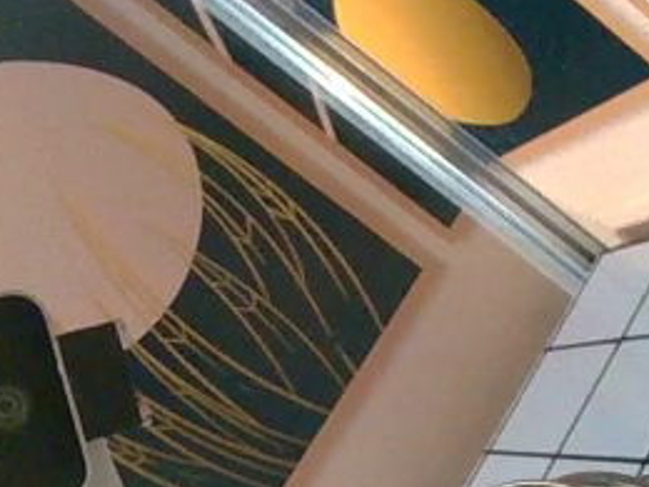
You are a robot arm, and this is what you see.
Does the surface at column 430, row 93 sit beyond the 60 cm mark from the camera? Return a boolean. Answer: True
Not the pixel distance, the real one: how far is the surface at column 108, row 283 from the surface at column 245, row 178? Round it. Answer: 15 cm
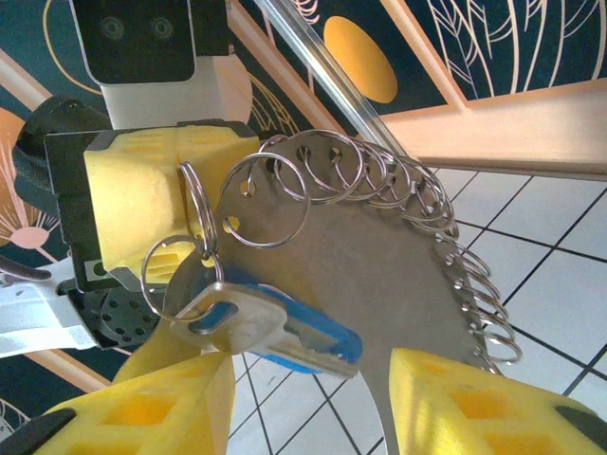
Does the surface at column 71, row 365 sit beyond the 34 cm mark from the camera? Return a boolean. Answer: True
Not the pixel distance, the real one: how far is the surface at column 522, row 114 from the surface at column 267, row 294? Round it. Answer: 50 cm
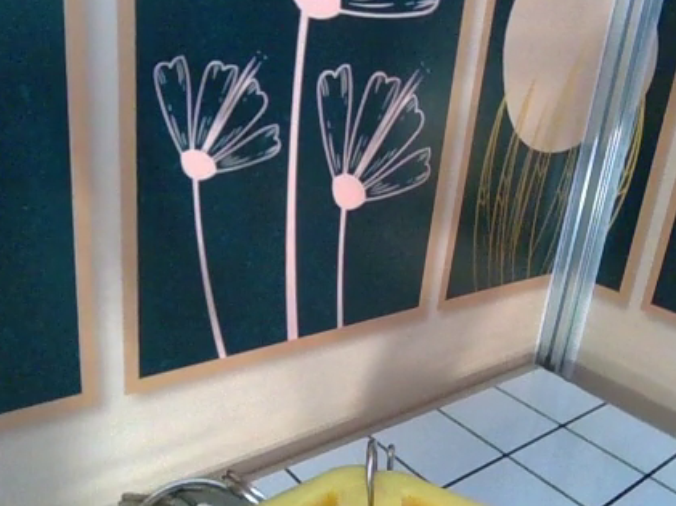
Does the surface at column 172, row 164 sit beyond the 20 cm mark from the camera? Return a boolean. Answer: True
Not the pixel distance, the real one: how far is the surface at column 164, row 371 from the surface at column 204, row 236? Round it. Answer: 11 cm
